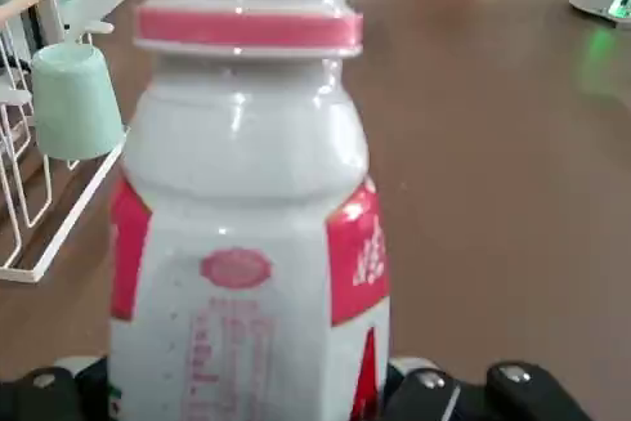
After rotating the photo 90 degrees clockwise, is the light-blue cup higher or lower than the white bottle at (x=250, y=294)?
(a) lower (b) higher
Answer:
b
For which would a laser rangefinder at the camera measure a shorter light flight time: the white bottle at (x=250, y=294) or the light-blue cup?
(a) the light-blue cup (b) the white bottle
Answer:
b
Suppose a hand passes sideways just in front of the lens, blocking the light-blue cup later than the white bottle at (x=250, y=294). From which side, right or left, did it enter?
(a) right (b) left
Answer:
a
